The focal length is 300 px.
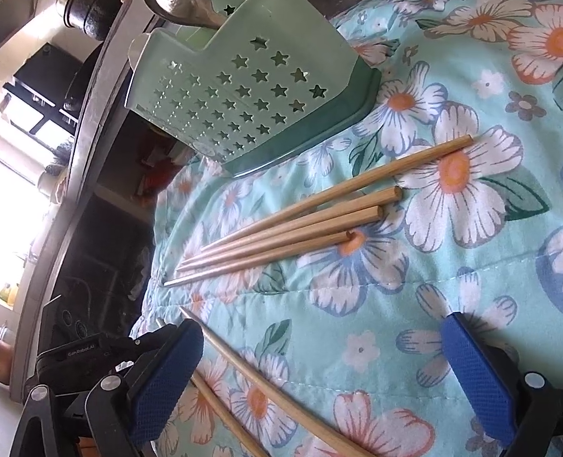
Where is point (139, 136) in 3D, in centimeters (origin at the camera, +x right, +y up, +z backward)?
(-63.3, 40.0, -115.9)

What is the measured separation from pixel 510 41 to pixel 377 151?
0.337ft

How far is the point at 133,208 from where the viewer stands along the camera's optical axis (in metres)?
1.142

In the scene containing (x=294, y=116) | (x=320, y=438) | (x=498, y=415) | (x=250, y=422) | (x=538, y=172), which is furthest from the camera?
(x=294, y=116)

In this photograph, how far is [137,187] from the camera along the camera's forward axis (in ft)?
3.692

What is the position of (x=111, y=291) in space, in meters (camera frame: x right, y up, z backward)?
(-0.945, -0.332, -1.416)

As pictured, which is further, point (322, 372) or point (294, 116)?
point (294, 116)

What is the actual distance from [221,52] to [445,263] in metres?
0.166

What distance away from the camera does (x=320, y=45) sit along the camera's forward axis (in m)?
0.157

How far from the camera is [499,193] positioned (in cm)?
8.8

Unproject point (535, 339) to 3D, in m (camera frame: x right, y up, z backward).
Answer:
(0.077, -0.034, -0.062)

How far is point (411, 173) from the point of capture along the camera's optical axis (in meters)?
0.128

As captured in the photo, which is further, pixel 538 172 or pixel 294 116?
pixel 294 116

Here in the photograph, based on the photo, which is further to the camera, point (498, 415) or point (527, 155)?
point (527, 155)

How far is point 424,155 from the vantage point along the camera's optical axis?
0.121 meters

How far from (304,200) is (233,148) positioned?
104 mm

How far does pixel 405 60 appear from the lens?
0.162m

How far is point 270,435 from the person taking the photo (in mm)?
127

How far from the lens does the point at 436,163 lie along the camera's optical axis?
11.7 centimetres

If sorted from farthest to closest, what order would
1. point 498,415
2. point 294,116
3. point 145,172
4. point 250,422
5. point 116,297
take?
point 116,297, point 145,172, point 294,116, point 250,422, point 498,415

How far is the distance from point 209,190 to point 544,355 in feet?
1.052

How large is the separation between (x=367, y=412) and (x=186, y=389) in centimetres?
16.1

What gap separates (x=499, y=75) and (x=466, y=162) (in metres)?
0.054
